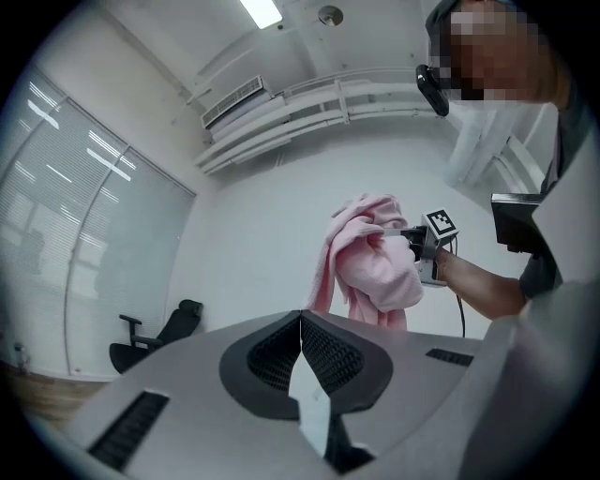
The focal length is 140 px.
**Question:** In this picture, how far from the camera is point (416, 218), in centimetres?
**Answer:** 79.9

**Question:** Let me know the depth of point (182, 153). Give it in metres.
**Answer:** 1.404

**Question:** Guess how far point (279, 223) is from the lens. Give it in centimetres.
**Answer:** 123.5

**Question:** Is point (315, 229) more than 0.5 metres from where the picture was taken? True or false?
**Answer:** True.

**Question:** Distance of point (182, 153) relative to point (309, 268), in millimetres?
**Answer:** 2216

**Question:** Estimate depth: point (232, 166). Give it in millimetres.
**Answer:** 2163

